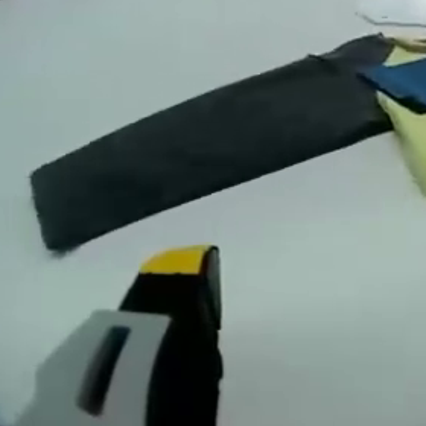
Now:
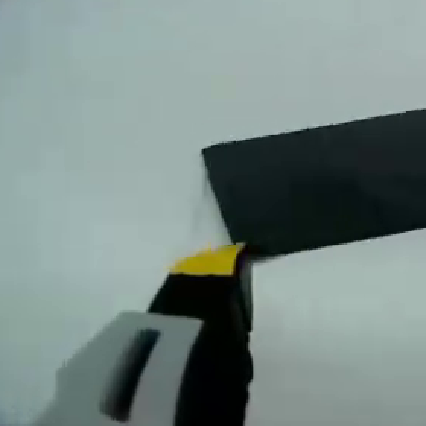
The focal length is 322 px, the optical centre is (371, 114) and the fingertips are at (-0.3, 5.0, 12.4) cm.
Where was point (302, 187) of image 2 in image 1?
[97, 186]
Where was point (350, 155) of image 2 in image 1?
[139, 148]
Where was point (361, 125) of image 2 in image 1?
[157, 117]
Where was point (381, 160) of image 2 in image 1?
[164, 146]
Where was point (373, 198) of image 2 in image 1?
[155, 180]
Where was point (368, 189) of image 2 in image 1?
[152, 173]
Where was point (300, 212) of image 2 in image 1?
[95, 207]
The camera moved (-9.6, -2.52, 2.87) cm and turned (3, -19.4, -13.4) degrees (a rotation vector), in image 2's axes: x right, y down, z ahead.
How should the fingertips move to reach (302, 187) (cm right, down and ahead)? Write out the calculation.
Match in image 1: (97, 186)
Lens distortion: too large to triangulate
Depth by eye ≈ 19.5 cm
Right of the camera ≈ -4.4 cm
Down from the camera ≈ 4.6 cm
From the fingertips = (right, down, depth) - fingertips = (-4.4, 4.6, 19.5) - (-0.3, 5.0, 12.4) = (-4.1, -0.4, 7.1) cm
If I closed now, would that point be between the fingertips? no
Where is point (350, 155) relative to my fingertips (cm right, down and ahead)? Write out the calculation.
Match in image 1: (139, 148)
Lens distortion: too large to triangulate
Depth by eye ≈ 22.8 cm
Right of the camera = (x - centre x) × depth / focal length = (350 - 371) × 22.8 / 322 = -1.5 cm
Down from the camera = (y - centre y) × depth / focal length = (155 - 114) × 22.8 / 322 = 2.9 cm
From the fingertips = (right, down, depth) - fingertips = (-1.5, 2.9, 22.8) - (-0.3, 5.0, 12.4) = (-1.2, -2.1, 10.4) cm
If I closed now, would that point be between the fingertips? no
